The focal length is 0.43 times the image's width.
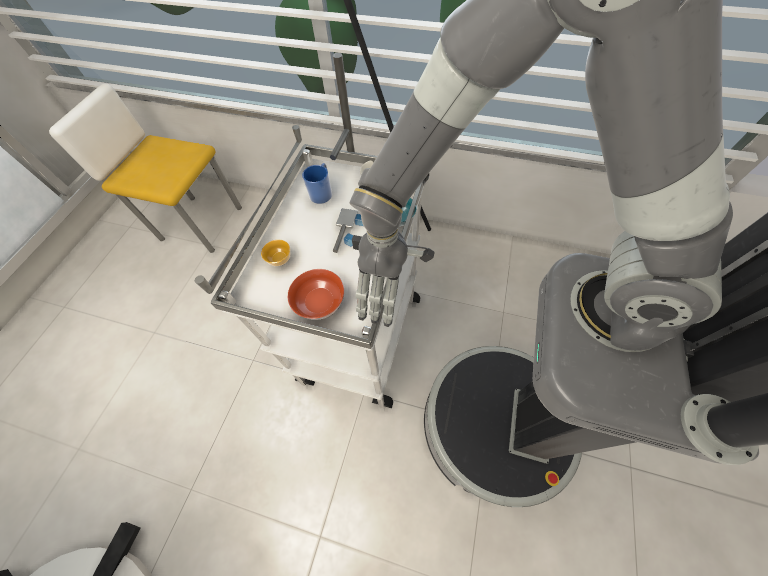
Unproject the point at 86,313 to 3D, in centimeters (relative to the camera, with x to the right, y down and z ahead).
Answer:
(-168.0, 14.4, 195.6)

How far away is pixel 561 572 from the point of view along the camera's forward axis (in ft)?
4.33

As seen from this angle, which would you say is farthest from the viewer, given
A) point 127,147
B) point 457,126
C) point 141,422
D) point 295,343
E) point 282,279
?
point 127,147

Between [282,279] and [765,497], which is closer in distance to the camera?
[282,279]

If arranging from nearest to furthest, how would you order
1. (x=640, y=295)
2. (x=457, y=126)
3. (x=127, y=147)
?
(x=457, y=126)
(x=640, y=295)
(x=127, y=147)

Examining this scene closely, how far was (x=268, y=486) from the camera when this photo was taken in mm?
1498

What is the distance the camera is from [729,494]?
1426 mm

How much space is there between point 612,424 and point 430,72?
51.7 centimetres

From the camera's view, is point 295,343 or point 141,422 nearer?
point 295,343

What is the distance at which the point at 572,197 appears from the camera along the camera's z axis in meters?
1.77

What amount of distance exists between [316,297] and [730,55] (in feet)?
4.96

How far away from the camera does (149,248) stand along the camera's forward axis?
7.128 feet

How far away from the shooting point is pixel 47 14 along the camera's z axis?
66.26 inches

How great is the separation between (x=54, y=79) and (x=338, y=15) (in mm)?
1878

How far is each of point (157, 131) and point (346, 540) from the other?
252.9 centimetres

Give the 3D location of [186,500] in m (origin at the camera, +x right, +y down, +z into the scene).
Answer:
(-0.845, 0.910, 1.483)

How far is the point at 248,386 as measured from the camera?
1.72 meters

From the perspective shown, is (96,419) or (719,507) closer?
(719,507)

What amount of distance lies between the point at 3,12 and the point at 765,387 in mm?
3101

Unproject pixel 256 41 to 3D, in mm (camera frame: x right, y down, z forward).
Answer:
(-549, -1062, 1492)

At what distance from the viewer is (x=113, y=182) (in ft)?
5.86

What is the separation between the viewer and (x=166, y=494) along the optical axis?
4.910 feet

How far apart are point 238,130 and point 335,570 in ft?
7.28
